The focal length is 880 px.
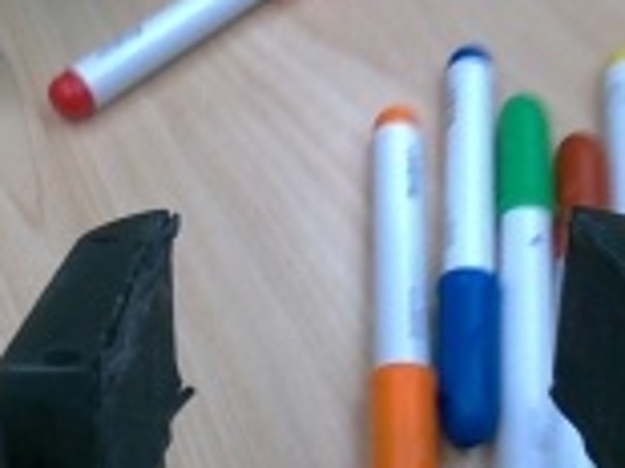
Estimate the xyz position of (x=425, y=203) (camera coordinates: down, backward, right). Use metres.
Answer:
(-0.009, -0.258, 0.033)

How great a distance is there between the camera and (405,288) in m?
0.237

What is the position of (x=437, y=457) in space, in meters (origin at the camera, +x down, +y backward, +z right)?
(0.058, -0.229, 0.032)

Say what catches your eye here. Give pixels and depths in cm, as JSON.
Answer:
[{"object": "orange marker", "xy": [405, 336], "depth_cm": 22.9}, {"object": "red marker", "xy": [199, 14], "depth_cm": 28.5}]

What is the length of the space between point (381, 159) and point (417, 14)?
80 millimetres

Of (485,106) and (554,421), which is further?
(485,106)

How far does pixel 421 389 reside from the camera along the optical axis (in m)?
0.221

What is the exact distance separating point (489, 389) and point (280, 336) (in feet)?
0.190

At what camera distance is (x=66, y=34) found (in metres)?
0.293

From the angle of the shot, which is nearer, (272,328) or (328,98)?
(272,328)

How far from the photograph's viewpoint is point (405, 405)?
0.717ft

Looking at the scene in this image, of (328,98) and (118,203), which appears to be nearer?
(118,203)

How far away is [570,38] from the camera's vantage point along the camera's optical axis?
1.041 feet

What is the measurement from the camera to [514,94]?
0.925 feet

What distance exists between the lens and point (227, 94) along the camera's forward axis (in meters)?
0.286

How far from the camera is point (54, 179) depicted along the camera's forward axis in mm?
261

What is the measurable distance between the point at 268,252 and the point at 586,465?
0.103 metres

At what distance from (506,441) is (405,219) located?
67 mm
